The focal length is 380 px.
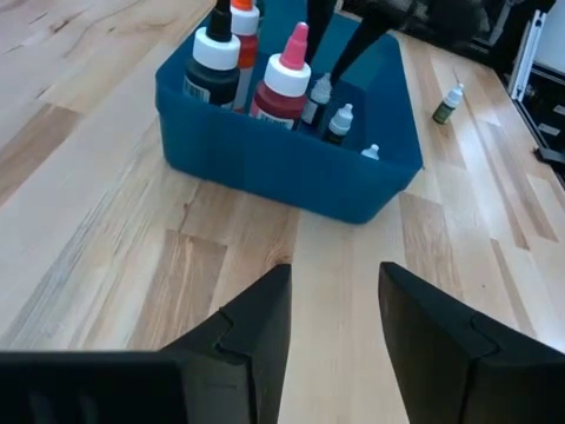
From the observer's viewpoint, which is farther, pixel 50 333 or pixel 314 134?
pixel 314 134

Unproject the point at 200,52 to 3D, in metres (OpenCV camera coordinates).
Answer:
(-0.049, -0.096, 0.234)

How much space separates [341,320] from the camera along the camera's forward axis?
241mm

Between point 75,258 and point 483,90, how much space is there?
620 millimetres

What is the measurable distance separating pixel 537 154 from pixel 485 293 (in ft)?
0.991

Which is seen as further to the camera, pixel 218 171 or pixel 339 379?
pixel 218 171

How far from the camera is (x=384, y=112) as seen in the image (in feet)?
1.212

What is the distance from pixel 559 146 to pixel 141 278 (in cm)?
88.0

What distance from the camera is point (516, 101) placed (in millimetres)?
604

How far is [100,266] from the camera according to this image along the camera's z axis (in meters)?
0.222

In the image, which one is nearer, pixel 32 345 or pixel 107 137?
pixel 32 345

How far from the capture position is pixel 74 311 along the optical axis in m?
0.202

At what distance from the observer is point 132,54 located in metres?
0.378

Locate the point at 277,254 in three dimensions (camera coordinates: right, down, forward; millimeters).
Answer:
(-3, 29, 262)

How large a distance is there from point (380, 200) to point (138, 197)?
17.1 centimetres

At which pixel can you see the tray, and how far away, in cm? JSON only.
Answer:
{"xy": [277, 165], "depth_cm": 26.8}

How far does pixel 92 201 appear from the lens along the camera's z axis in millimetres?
251

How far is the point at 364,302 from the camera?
0.256 m
